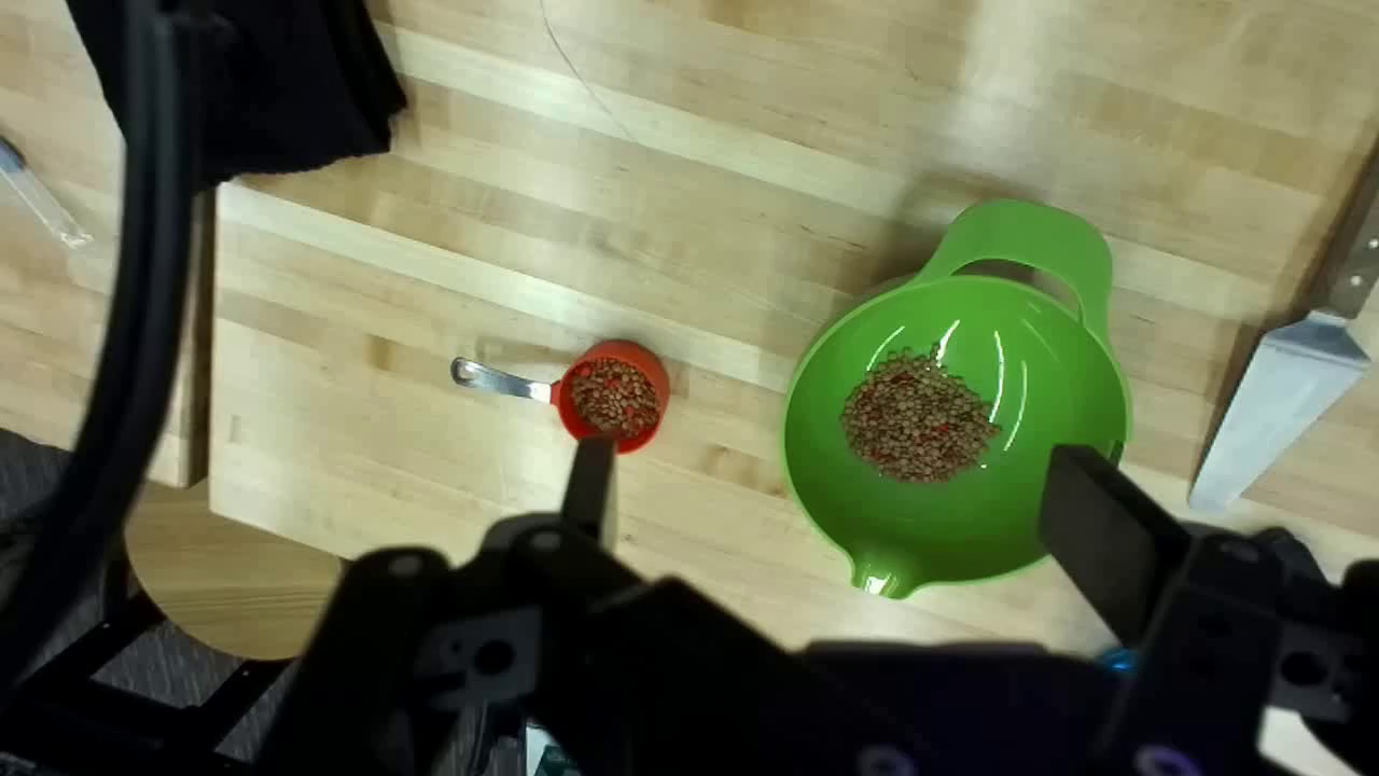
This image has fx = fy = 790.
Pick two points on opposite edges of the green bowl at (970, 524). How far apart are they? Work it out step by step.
Real size ≈ 20.2 cm
Opposite edges: (826, 535), (1110, 293)
Size in the image = √((1110 − 826)² + (535 − 293)²) = 373 px
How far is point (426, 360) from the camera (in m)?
0.571
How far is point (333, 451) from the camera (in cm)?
61.3
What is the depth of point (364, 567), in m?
0.106
